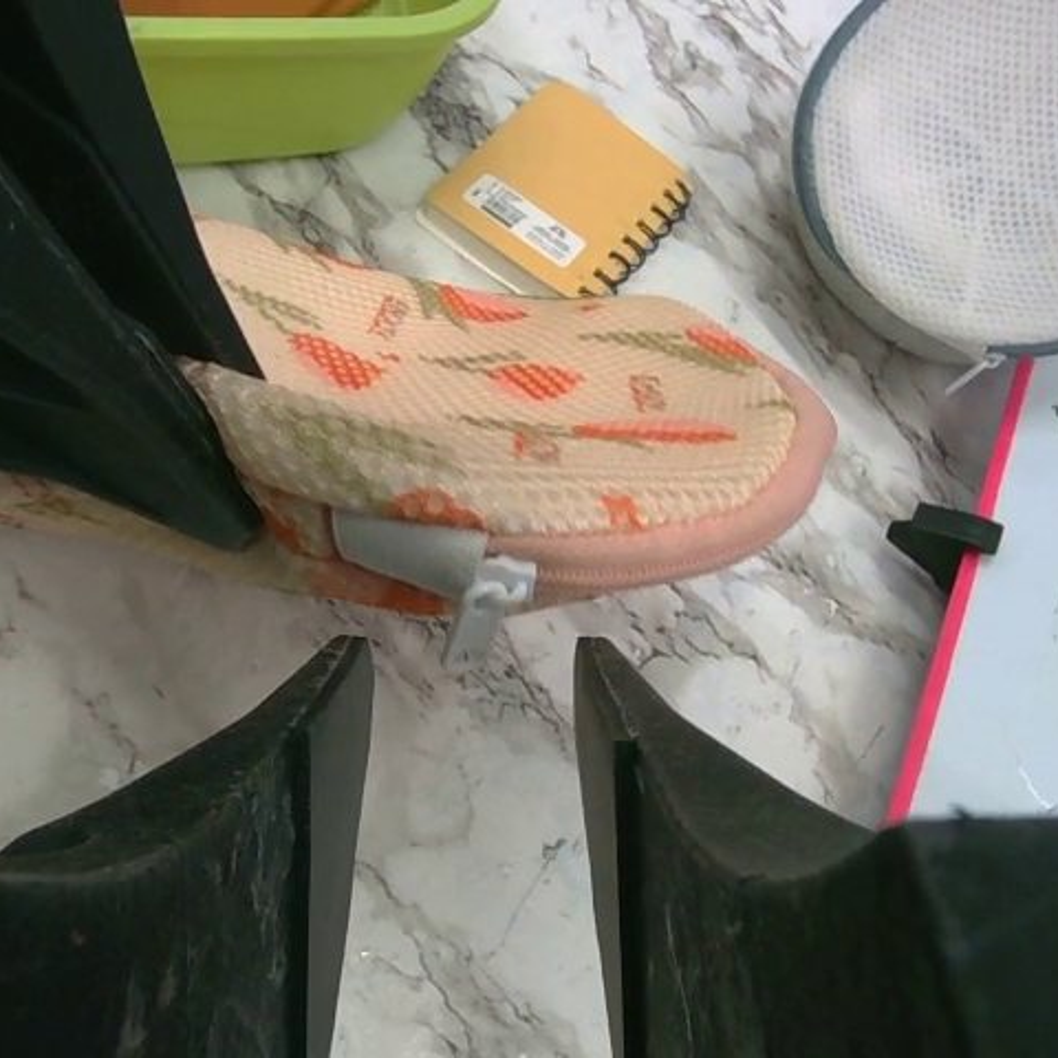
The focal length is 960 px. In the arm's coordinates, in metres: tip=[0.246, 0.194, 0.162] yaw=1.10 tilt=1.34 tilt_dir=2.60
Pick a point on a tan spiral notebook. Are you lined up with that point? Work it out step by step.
Tan spiral notebook: pixel (563, 199)
Spot straight below the gripper: (467, 653)
Error right in the picture ~ 0.076 m
Error up in the picture ~ 0.247 m
Picture right, in the arm's axes = (cos(yaw), sin(yaw)) = (cos(1.10), sin(1.10)) = (0.454, 0.891)
Picture up, in the arm's axes = (-sin(yaw), cos(yaw)) = (-0.891, 0.454)
Move = error right * picture right + error up * picture up = 0.076 * (0.454, 0.891) + 0.247 * (-0.891, 0.454) = (-0.186, 0.180) m
Target = tip + move = (0.246, 0.194) + (-0.186, 0.180) = (0.060, 0.374) m
Distance to move = sqrt((-0.186)**2 + 0.180**2) = 0.259 m
Lined up (within 0.02 m)? 0.259 >= 0.02, so no
